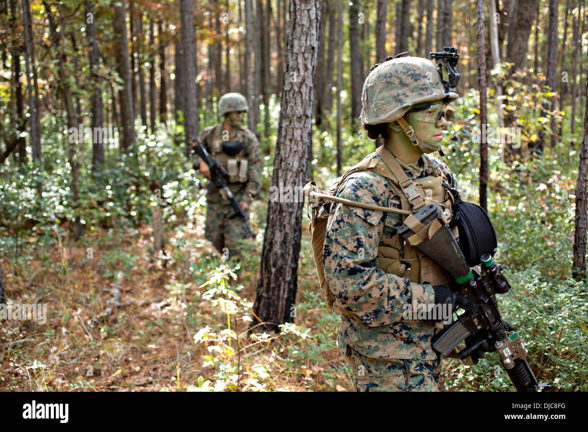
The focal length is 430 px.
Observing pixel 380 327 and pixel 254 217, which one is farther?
pixel 254 217

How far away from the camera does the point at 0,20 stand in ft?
26.2

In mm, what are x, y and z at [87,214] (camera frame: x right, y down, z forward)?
(-3673, -28, 7699)

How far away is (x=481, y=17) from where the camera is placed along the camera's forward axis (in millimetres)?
4797

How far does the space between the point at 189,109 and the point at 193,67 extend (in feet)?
3.05

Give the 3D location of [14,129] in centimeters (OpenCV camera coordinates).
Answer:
(-680, -211, 1056)

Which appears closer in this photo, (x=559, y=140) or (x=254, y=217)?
(x=254, y=217)

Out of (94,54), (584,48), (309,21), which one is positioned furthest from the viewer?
(584,48)

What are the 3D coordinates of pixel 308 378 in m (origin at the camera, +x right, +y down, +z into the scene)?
(0.12, 1.30, 3.45)

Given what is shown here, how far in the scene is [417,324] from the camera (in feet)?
6.93

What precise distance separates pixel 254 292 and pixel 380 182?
136 inches

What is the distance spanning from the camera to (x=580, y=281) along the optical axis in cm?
311

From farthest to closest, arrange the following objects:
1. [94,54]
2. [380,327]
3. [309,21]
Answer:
[94,54], [309,21], [380,327]

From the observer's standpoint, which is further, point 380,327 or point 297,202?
point 297,202

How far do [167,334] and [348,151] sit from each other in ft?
31.9

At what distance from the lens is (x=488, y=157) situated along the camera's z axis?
574 centimetres

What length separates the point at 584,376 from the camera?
2.60 metres

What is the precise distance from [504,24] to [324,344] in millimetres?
7821

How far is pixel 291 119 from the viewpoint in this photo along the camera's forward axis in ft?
13.1

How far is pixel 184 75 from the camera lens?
33.4 ft

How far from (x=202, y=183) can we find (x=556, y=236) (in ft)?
16.2

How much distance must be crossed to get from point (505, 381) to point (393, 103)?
2092 millimetres

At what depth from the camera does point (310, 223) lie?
7.49 feet
